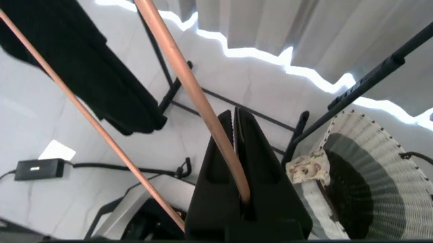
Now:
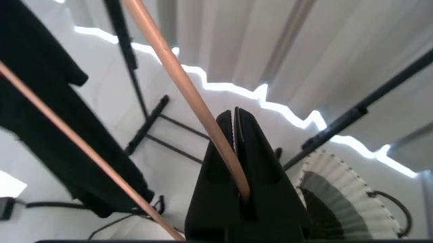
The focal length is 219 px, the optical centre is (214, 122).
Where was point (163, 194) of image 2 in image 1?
[189, 156]
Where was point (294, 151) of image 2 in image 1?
[321, 113]
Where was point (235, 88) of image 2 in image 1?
[259, 54]
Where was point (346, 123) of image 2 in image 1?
[378, 76]
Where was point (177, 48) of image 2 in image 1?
[196, 13]
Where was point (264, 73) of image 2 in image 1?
[289, 34]
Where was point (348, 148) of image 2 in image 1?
[383, 113]
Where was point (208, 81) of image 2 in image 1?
[229, 47]
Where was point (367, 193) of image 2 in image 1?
[399, 154]
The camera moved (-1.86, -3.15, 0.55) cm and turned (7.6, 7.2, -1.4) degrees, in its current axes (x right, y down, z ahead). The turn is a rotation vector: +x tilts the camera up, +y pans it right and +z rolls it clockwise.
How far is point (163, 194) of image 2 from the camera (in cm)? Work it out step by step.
Same point in image 1: (189, 156)
Lens distortion: small
With the camera's turn undone = (189, 156) rotated by (-7.6, -7.2, 1.4) degrees = (158, 187)
Parallax in y = 187 - 194 = -7 px, too small to triangulate
Estimated depth ~ 110.9 cm
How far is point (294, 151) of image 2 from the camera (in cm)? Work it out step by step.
Same point in image 1: (321, 113)
Lens distortion: small
With the camera's turn undone = (321, 113) rotated by (-7.6, -7.2, 1.4) degrees = (289, 144)
Parallax in y = 144 - 151 = -7 px, too small to triangulate
Estimated depth ~ 125.3 cm
